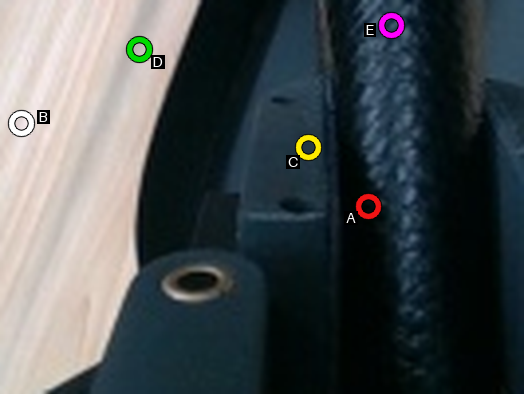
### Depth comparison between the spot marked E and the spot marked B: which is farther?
spot marked B

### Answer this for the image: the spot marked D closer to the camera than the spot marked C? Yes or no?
No

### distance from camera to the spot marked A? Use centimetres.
9.4

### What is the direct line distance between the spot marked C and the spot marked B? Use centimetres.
33.7

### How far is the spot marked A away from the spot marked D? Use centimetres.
28.4

